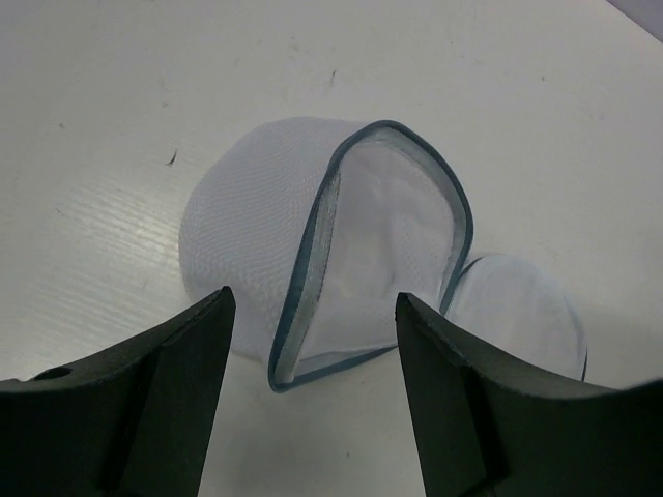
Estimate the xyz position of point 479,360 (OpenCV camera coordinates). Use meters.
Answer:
(0.031, 0.023, 0.084)

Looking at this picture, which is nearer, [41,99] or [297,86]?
[41,99]

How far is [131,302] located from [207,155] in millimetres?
113

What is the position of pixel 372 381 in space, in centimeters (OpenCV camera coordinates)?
(3.2, 9.7, 30.2)

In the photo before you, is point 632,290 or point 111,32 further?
point 632,290

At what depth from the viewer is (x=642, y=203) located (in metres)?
0.42

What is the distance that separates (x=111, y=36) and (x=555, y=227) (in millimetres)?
400

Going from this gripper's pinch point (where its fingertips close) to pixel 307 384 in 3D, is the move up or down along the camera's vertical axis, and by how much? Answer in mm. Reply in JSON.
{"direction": "down", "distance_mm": 77}

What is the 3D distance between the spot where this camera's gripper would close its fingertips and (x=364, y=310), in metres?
0.11

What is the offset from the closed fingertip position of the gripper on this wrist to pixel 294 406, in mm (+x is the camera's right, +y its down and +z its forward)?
(-19, 90, 132)

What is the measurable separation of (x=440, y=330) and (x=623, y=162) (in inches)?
17.33

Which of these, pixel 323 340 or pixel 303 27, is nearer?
pixel 323 340

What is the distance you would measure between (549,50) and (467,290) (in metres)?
0.28

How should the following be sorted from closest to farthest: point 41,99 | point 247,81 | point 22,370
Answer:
point 22,370 < point 41,99 < point 247,81

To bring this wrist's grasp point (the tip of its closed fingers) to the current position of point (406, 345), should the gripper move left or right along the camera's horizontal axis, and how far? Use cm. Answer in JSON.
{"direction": "right", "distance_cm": 3.1}

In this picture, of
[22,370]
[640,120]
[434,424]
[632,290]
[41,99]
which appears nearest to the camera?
[434,424]

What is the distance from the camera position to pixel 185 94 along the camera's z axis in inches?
11.39

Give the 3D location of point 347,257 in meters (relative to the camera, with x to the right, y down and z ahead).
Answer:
(0.013, 0.004, 0.297)

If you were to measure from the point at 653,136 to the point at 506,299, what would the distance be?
282 mm

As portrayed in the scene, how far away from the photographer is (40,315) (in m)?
0.24

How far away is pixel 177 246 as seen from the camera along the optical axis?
0.893 feet

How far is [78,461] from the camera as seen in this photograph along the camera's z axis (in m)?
0.06

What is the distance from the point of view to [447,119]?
1.177ft

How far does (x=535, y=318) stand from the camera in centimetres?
35.6

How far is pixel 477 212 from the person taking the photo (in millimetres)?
354

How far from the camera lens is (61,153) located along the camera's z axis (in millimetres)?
259

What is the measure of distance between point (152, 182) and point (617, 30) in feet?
1.69
